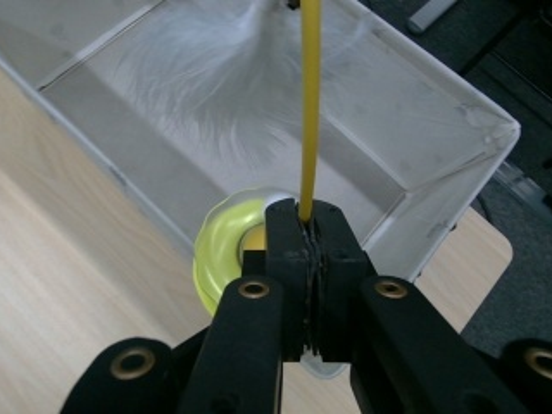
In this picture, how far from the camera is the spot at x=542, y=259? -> About 121.5 centimeters from the camera.
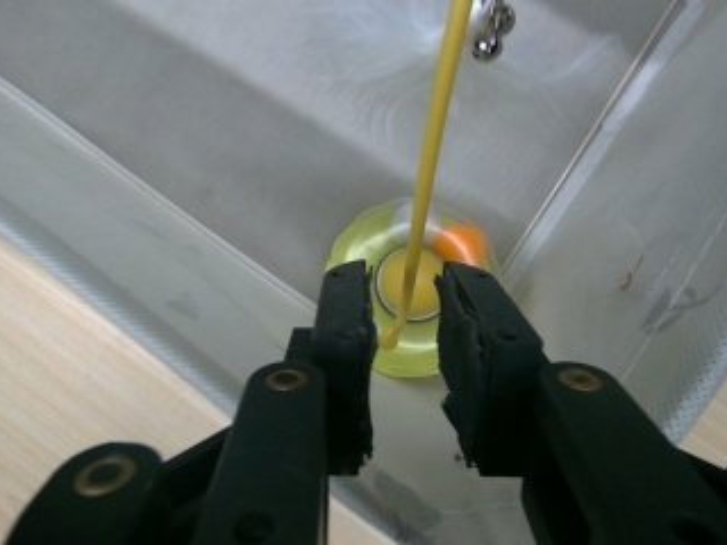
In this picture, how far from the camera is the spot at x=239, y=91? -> About 30.0 centimeters from the camera.
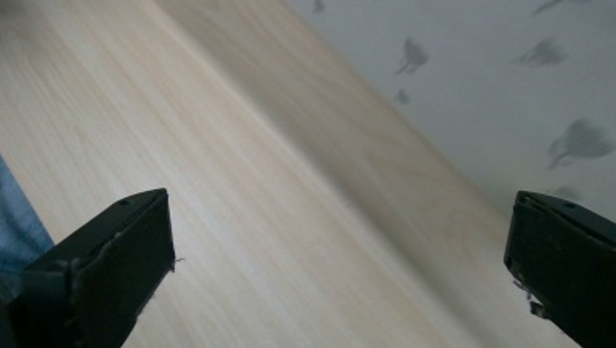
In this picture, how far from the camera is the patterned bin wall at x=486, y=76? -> About 17.0 centimeters from the camera.
